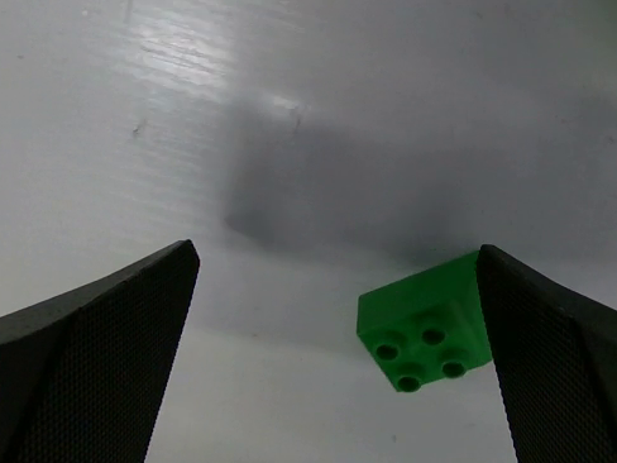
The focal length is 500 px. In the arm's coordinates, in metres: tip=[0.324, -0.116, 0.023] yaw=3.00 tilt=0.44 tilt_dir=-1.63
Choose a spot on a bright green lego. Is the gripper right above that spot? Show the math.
Bright green lego: at (421, 323)
Where the gripper would land: (337, 227)
Error right in the picture ≈ 0.028 m
Error up in the picture ≈ -0.023 m
Picture right, in the arm's axes = (cos(yaw), sin(yaw)) = (cos(3.00), sin(3.00)) = (-0.990, 0.141)
Picture up, in the arm's axes = (-sin(yaw), cos(yaw)) = (-0.141, -0.990)
Move = error right × picture right + error up × picture up = 0.028 × (-0.990, 0.141) + (-0.023) × (-0.141, -0.990) = (-0.024, 0.027) m
Target = tip + move = (0.324, -0.116) + (-0.024, 0.027) = (0.300, -0.089) m
Distance to move = √((-0.024)² + 0.027²) = 0.036 m
Lined up (within 0.02 m)? 0.036 ≥ 0.02, so no
